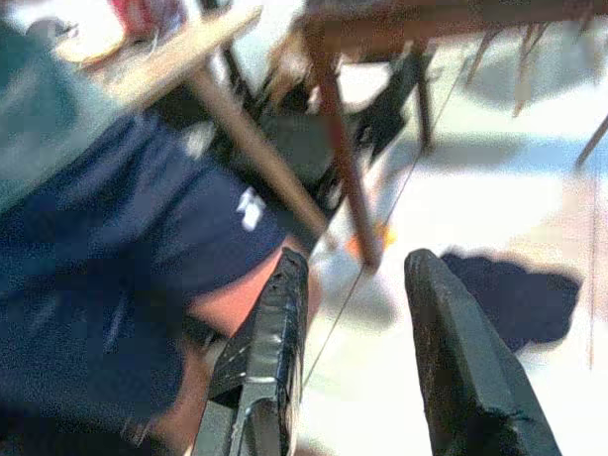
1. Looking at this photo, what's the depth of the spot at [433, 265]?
88 millimetres
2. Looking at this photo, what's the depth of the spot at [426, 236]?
1097 millimetres
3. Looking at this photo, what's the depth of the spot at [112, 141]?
315 millimetres
